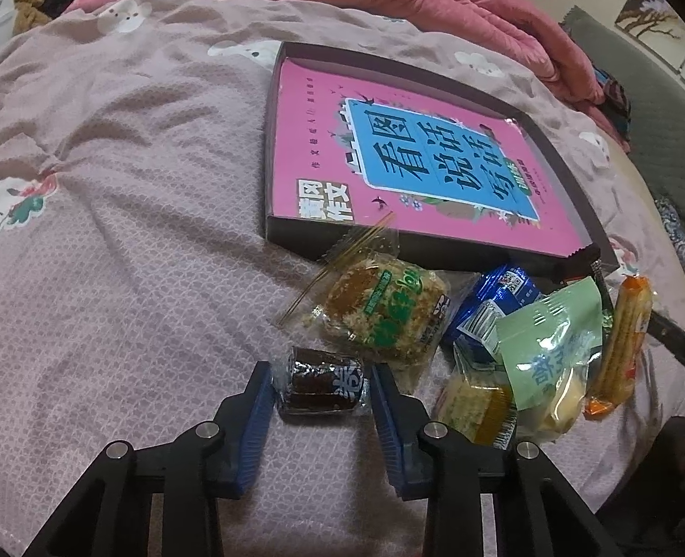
Q1. Which is nearer to the camera, would you say: the spot at pixel (163,136) or the spot at pixel (398,158)?
A1. The spot at pixel (163,136)

Q2. Taking depth into account, what's the distance between the spot at pixel (163,136) and the spot at pixel (390,412)?
A2. About 21.3 cm

Q3. Which is farther out, the spot at pixel (395,431) or the spot at pixel (139,137)?
A3. The spot at pixel (139,137)

Q4. For the spot at pixel (390,412) and the spot at pixel (319,292), which is farther from the camera?
A4. The spot at pixel (319,292)

Q5. Depth of the spot at pixel (367,331) from the viewer?
A5. About 11.5 cm

